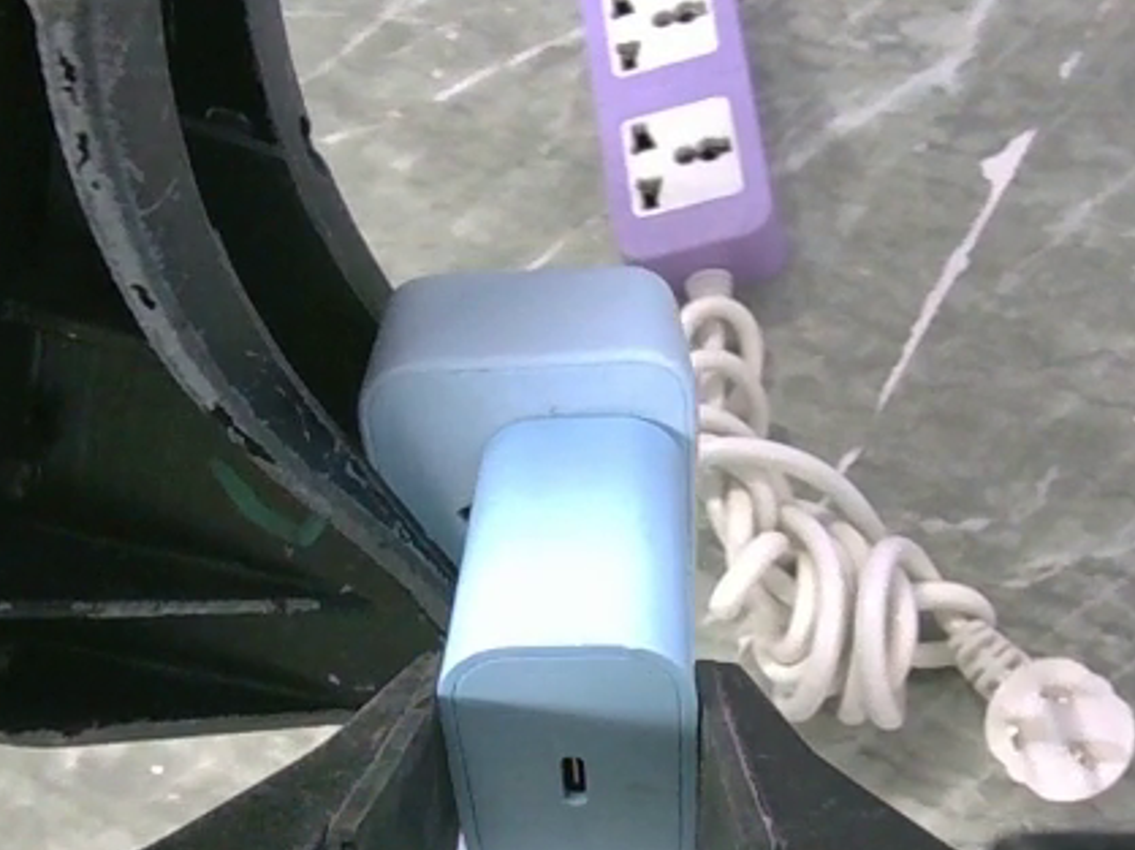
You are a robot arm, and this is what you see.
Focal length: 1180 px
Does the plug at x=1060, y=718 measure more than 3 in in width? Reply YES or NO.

NO

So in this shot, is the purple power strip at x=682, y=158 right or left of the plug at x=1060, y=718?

left

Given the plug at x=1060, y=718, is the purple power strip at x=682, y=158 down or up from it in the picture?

up

